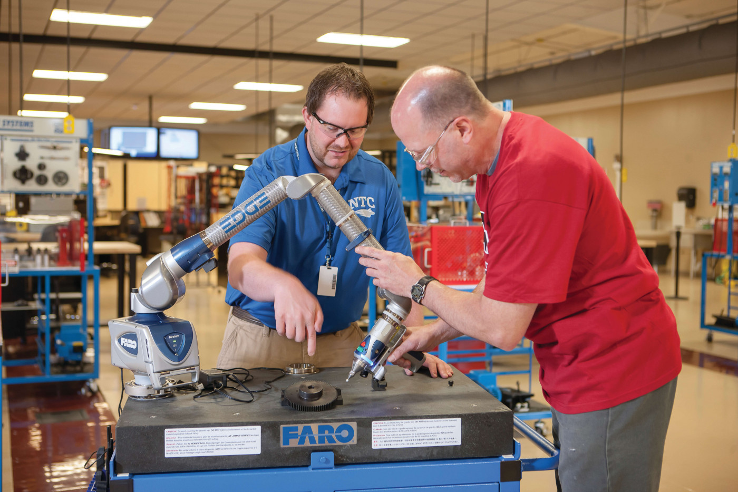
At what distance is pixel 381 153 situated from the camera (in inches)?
440

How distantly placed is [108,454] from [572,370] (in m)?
0.91

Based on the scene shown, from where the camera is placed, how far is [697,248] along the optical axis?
11914mm

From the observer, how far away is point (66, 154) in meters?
4.97

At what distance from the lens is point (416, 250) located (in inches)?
158

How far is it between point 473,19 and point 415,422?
7144 mm

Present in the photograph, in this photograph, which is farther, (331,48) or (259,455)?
(331,48)

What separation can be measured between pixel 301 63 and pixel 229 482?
928 cm

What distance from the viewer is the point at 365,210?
1835 millimetres

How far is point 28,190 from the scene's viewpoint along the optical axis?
4.91 metres

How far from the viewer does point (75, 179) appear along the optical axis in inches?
196

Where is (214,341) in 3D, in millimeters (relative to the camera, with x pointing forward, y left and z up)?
(6434, 1577, -978)

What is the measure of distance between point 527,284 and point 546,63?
1103cm

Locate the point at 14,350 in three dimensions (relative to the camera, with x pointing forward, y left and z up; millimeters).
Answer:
(6180, 3471, -1022)

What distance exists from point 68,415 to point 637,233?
1091 cm

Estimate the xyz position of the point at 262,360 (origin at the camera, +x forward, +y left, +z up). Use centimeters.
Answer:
(183, 31, -33)

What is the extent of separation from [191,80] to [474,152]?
35.1 feet

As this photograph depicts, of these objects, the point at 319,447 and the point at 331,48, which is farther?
the point at 331,48

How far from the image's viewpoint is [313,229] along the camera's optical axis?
70.0 inches

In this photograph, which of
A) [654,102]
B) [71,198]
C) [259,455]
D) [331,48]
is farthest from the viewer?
[654,102]

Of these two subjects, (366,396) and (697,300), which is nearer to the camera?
(366,396)

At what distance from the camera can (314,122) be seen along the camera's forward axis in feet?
5.67

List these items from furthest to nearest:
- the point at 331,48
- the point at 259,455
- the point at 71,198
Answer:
the point at 331,48 > the point at 71,198 > the point at 259,455
